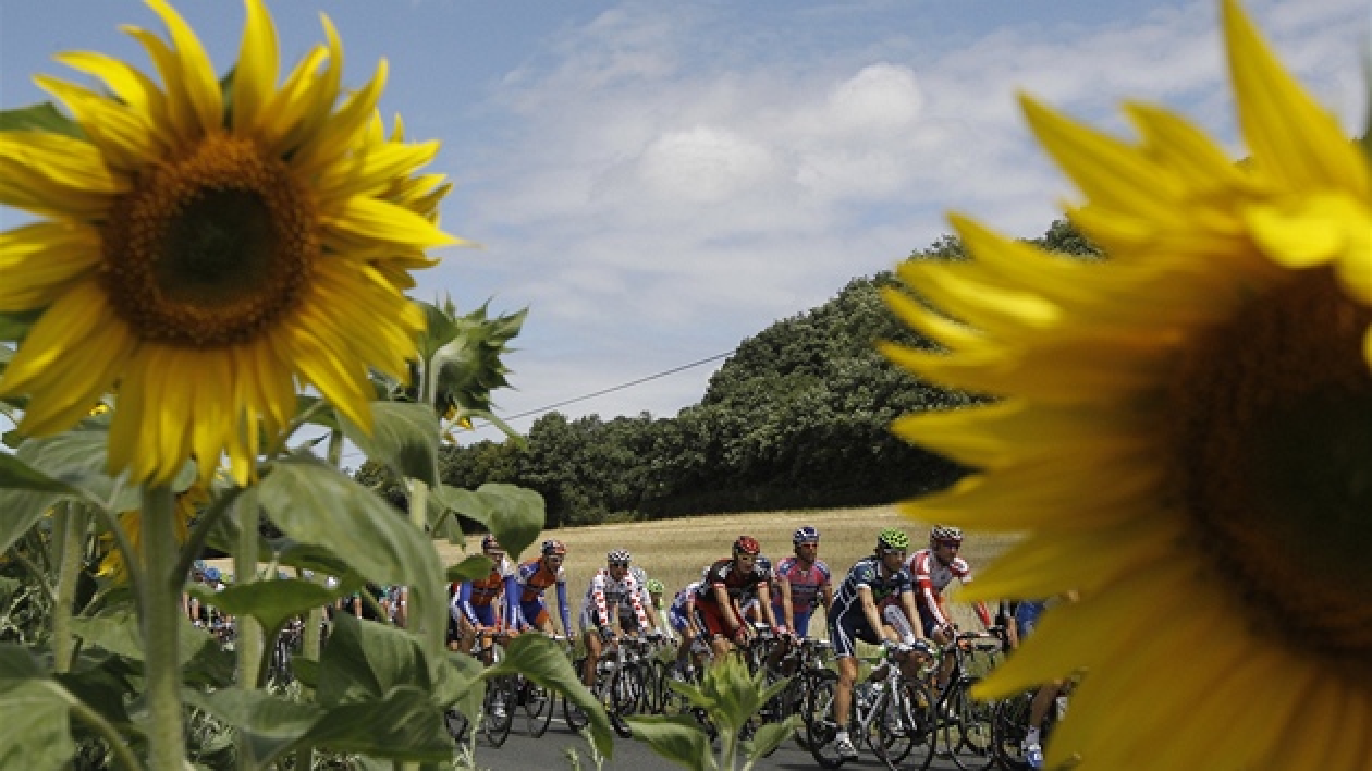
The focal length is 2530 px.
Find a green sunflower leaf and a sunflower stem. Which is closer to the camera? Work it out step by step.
Green sunflower leaf: at (349, 523), depth ≈ 153.0 cm
Sunflower stem: at (66, 582), depth ≈ 188.0 cm
Comparison: 153.0 < 188.0
Answer: green sunflower leaf
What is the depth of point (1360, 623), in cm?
138.7
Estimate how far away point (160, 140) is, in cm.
156.0
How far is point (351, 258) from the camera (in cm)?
156.6
